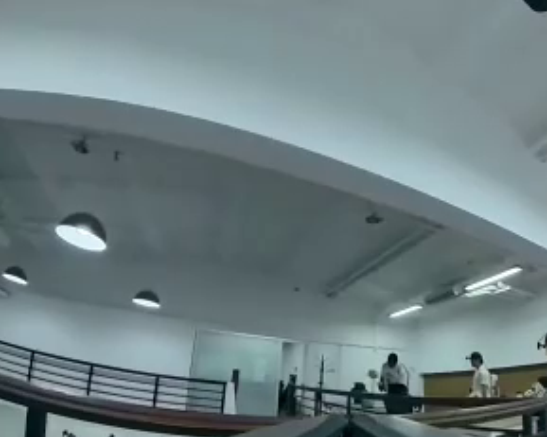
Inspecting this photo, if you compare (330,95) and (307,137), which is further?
(330,95)

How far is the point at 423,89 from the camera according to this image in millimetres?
1965

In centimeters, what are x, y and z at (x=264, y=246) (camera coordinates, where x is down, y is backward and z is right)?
(41.4, -429.7, -14.7)

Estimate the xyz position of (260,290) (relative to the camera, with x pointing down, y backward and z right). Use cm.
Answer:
(134.0, -535.2, -27.9)

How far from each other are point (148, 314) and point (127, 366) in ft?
3.285

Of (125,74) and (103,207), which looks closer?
(125,74)

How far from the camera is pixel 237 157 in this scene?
1418 millimetres

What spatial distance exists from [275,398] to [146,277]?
3413mm

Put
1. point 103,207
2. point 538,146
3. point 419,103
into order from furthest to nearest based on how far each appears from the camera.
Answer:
point 103,207, point 538,146, point 419,103

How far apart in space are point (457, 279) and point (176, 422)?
5004 millimetres

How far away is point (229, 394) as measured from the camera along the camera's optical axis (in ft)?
16.304

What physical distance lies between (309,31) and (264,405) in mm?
5911

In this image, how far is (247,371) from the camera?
5266 mm

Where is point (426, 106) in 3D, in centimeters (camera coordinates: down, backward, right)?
(-85.9, -186.7, 105.2)

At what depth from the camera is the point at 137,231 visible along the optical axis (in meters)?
4.235

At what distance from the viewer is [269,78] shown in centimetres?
153.1

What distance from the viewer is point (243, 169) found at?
3085mm

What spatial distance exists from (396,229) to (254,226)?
1.888 m

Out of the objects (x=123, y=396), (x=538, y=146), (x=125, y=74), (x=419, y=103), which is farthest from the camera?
(x=123, y=396)

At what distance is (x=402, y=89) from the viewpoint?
1.871 m

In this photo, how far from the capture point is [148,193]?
11.527 feet

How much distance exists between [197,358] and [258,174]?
12.932 feet

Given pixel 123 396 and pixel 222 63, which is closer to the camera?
pixel 222 63
